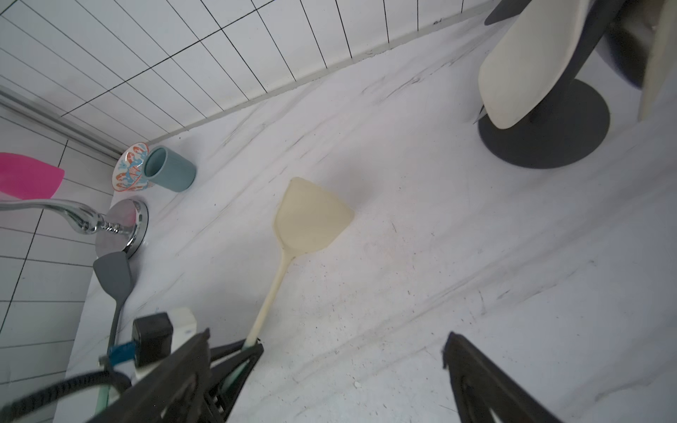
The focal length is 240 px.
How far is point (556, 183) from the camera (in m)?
0.296
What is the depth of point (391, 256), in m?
0.339
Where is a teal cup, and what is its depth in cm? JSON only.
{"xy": [170, 171], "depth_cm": 48.6}
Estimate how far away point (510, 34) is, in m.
0.245
